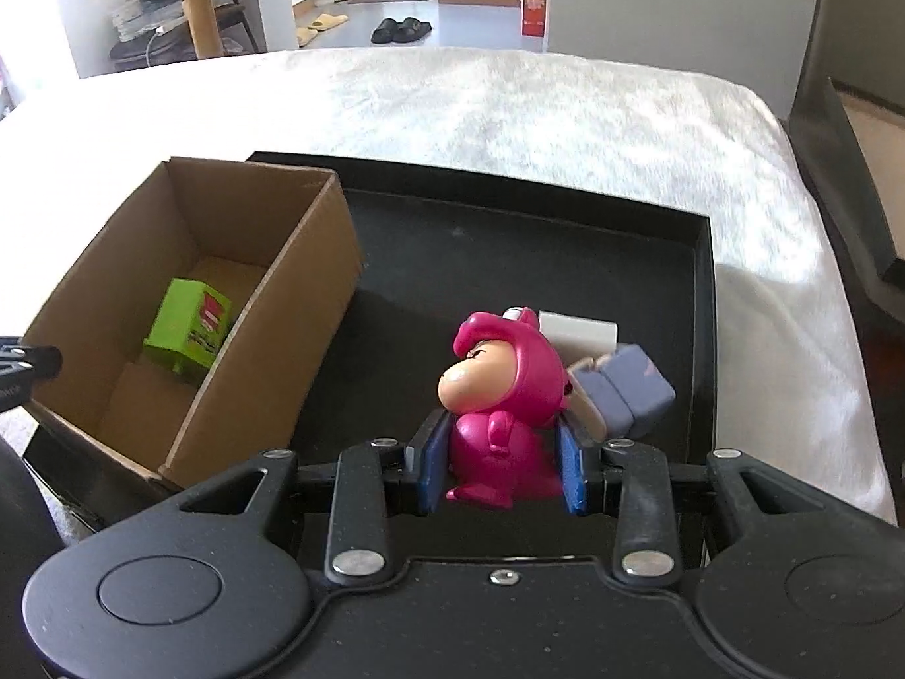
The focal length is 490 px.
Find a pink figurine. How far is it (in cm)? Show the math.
Position in the image: (501, 395)
Edges: (497, 316), (512, 501)
Size in the image = √((512 - 497)² + (501 - 316)²) = 186 px
True size ≈ 4.8 cm
Distance from the camera = focal length × true size / size in the image = 490 × 4.8 / 186 = 12.6 cm
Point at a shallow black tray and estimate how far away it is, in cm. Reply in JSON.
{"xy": [490, 236], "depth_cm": 34.8}
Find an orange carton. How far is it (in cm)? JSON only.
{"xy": [533, 2], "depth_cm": 176.8}
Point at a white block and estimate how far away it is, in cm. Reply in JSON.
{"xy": [579, 329], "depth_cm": 25.5}
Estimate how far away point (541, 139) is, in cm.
46.6
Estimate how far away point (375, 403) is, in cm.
25.9
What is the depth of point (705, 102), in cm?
52.1
